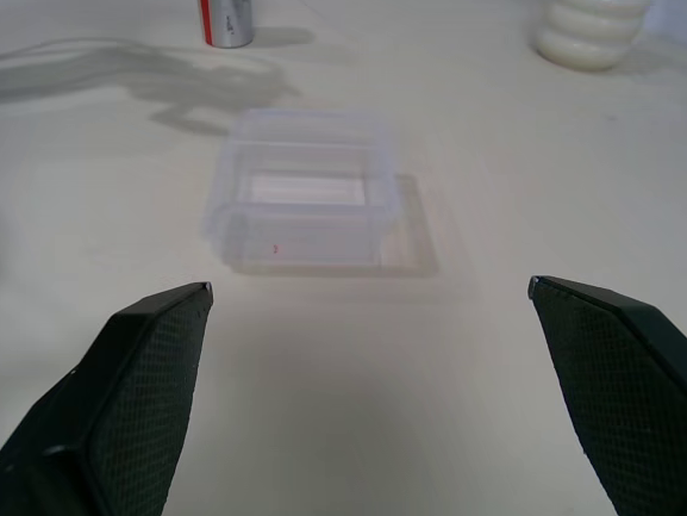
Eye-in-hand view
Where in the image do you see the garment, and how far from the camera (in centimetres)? no garment in view
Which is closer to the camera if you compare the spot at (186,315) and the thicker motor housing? not in this picture
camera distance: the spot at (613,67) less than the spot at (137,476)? no
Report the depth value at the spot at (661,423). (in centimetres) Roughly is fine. 6cm
